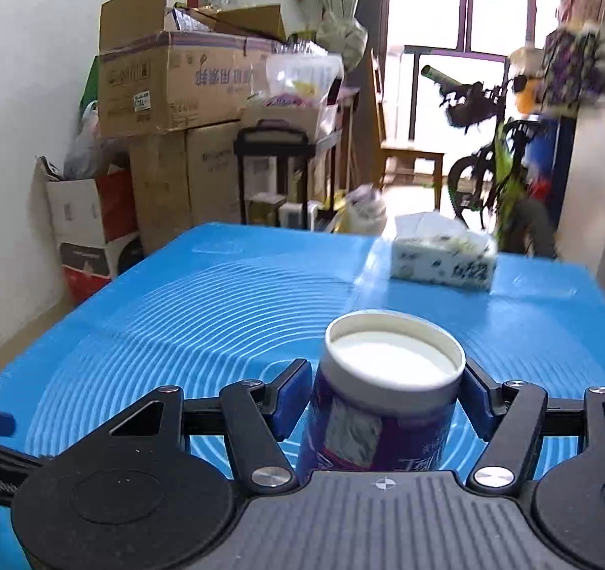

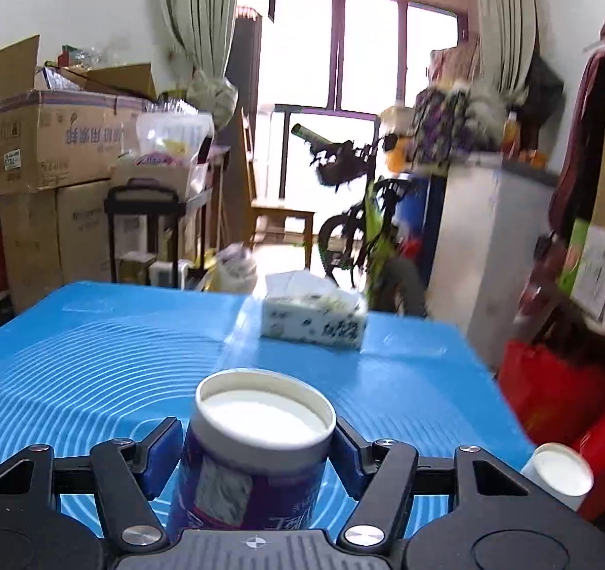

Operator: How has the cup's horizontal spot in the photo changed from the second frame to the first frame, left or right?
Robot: right
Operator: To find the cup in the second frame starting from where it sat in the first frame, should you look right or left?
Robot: left
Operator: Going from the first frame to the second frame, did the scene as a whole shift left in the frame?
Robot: yes
